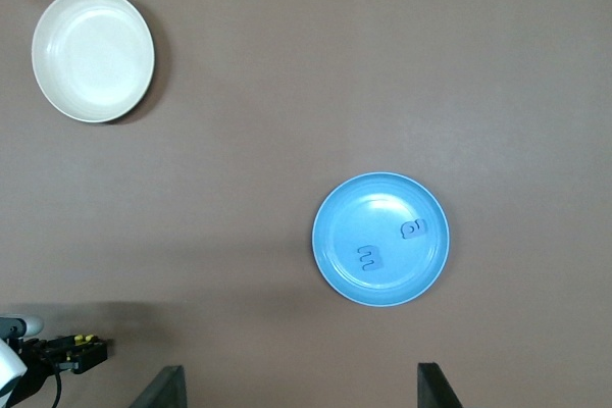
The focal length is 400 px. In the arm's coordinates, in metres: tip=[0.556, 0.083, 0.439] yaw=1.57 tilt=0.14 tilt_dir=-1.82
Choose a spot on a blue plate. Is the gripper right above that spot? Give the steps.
Blue plate: pixel (379, 228)
Where the gripper would land: (357, 241)
Error right in the picture ≈ 0.033 m
Error up in the picture ≈ 0.019 m
Picture right, in the arm's axes = (cos(yaw), sin(yaw)) = (cos(1.57), sin(1.57)) = (0.001, 1.000)
Picture up, in the arm's axes = (-sin(yaw), cos(yaw)) = (-1.000, 0.001)
Move = error right · picture right + error up · picture up = 0.033 · (0.001, 1.000) + 0.019 · (-1.000, 0.001) = (-0.019, 0.033) m
Goal = tip + move = (0.556, 0.083) + (-0.019, 0.033) = (0.537, 0.116) m
Length of the move = √((-0.019)² + 0.033²) = 0.038 m
Lined up (within 0.02 m)? 0.038 ≥ 0.02, so no
